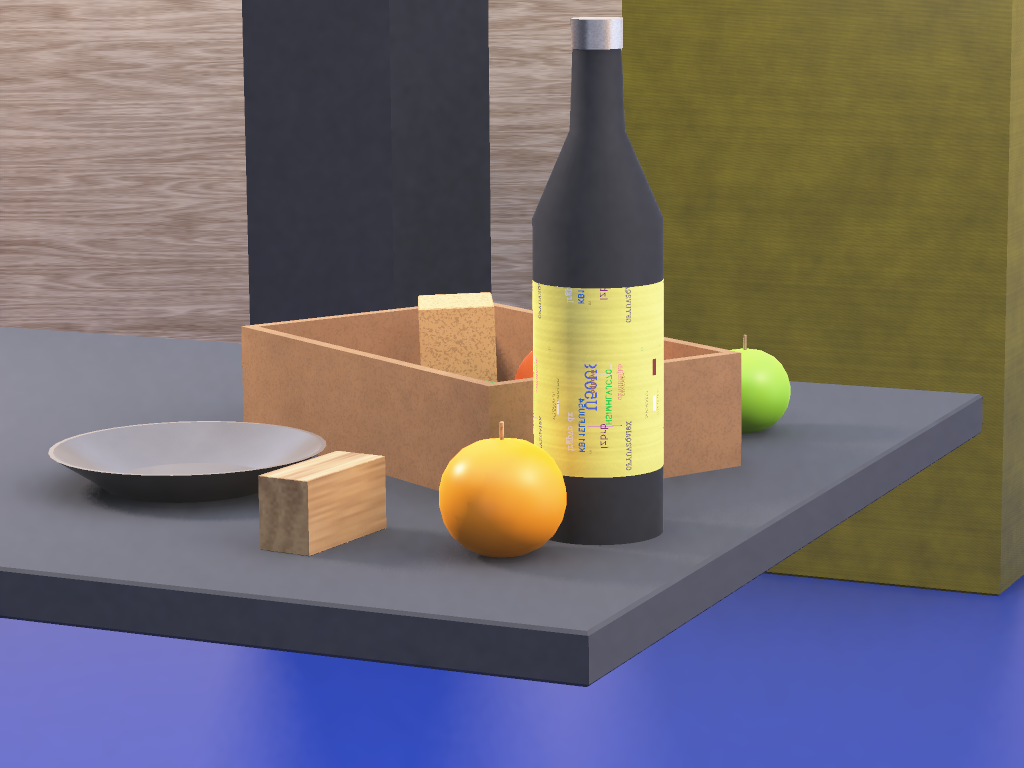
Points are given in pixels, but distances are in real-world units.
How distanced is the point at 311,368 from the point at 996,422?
88.80 inches

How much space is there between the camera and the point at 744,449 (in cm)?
195.4

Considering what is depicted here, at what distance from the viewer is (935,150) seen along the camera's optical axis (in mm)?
4022

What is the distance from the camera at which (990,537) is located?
4.080 meters

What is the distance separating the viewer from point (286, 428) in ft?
6.278

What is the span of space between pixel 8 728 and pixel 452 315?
1.766 meters

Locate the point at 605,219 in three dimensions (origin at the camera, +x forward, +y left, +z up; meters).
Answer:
(1.651, -0.053, 0.093)

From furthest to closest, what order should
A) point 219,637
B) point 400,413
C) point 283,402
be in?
point 283,402, point 400,413, point 219,637

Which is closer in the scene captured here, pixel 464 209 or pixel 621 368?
pixel 621 368

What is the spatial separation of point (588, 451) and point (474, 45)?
277.3 centimetres

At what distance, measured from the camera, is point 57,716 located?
3.556 metres

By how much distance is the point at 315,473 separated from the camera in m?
1.675

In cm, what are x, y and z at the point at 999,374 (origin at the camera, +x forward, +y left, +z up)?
(403.6, -67.6, 1.3)

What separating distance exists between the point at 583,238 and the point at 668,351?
0.976ft

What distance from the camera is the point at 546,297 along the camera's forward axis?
5.487ft

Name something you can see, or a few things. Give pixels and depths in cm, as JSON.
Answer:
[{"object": "block", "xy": [322, 503], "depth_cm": 166.9}, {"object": "plate", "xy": [185, 457], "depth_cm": 191.1}]

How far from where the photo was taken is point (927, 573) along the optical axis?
412.8cm
